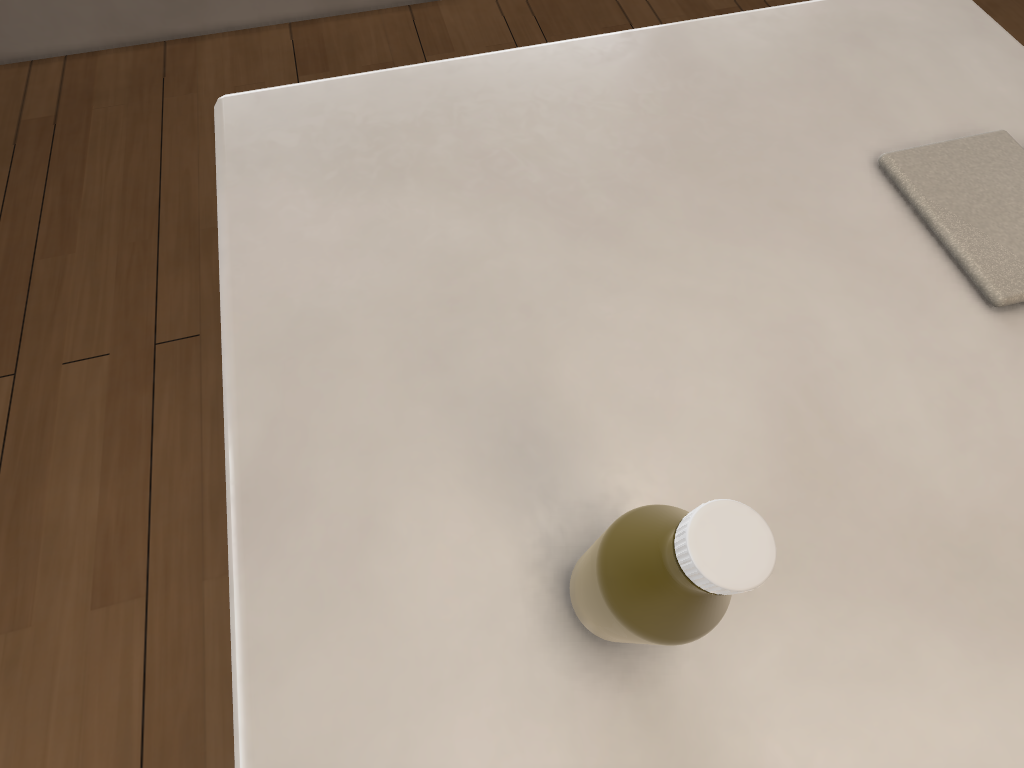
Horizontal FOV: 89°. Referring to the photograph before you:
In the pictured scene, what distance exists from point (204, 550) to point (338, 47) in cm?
203.0

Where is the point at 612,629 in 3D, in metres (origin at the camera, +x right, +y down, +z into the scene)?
(0.059, 0.144, 0.306)

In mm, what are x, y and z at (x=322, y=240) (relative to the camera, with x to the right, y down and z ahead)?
(-205, -155, 563)

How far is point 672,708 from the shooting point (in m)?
0.377

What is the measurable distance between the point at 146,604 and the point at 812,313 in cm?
150.9

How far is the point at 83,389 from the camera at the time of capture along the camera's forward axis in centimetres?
149.5

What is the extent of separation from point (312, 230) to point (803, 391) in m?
0.527

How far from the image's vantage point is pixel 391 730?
0.370m

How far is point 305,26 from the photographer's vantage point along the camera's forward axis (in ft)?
7.372

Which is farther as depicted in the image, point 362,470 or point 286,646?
point 362,470

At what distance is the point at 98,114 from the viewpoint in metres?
1.997

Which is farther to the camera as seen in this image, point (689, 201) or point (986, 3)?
point (986, 3)

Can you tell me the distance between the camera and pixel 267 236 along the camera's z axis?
1.852 feet

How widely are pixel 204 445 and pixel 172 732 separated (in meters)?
0.666

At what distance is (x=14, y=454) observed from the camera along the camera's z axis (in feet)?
4.625

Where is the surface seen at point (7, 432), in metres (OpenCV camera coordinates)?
(-1.391, 0.134, 1.437)

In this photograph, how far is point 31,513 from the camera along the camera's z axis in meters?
1.342

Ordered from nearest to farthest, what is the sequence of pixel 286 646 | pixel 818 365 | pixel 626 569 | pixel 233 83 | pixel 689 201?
pixel 626 569
pixel 286 646
pixel 818 365
pixel 689 201
pixel 233 83

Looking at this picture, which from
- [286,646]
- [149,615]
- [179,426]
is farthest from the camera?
[179,426]

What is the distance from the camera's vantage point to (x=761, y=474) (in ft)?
1.486

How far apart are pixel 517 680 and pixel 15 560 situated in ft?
5.079

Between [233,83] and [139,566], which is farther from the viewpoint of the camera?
[233,83]

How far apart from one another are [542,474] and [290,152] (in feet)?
1.601
